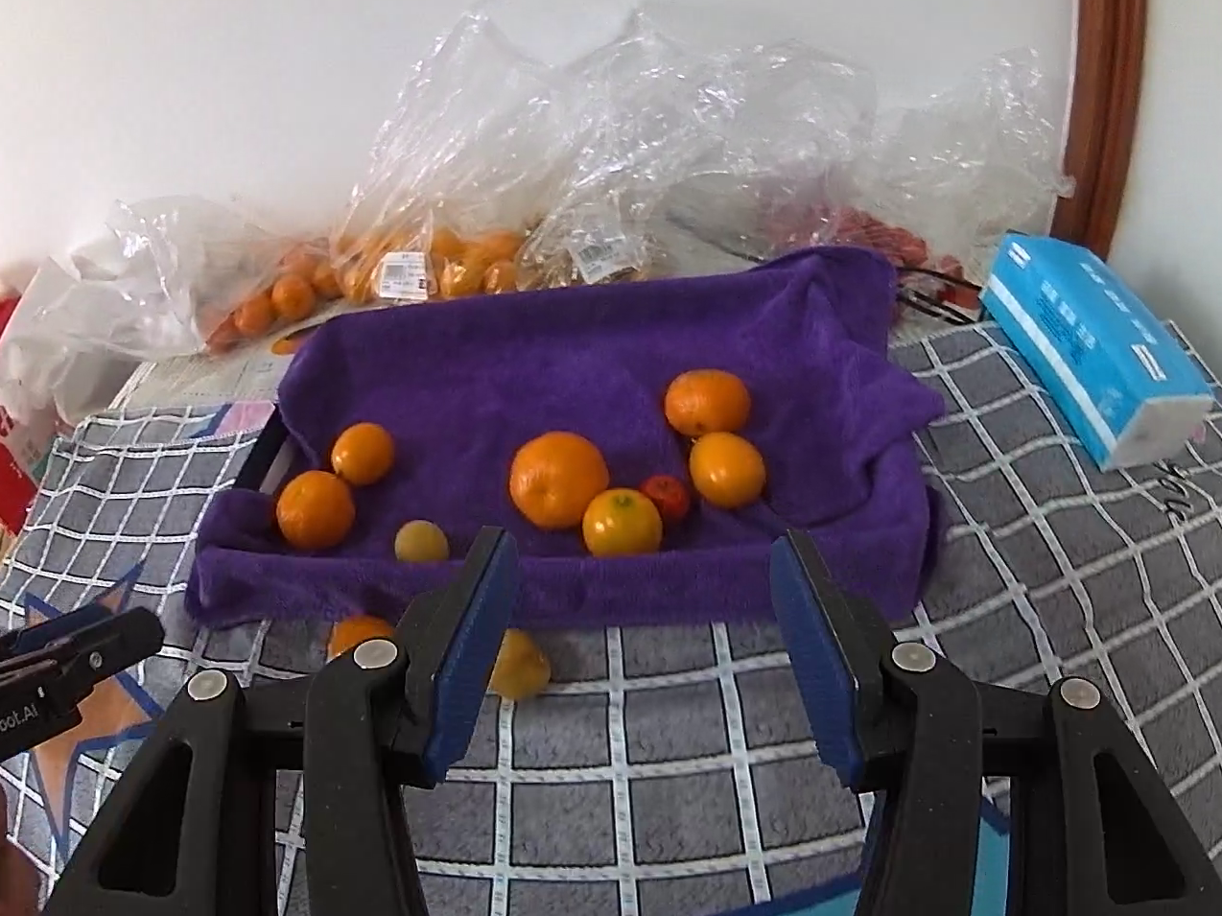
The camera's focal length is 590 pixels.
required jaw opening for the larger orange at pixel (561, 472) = 4 centimetres
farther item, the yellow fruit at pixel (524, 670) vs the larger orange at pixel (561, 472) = the larger orange
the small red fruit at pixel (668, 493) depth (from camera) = 25 centimetres
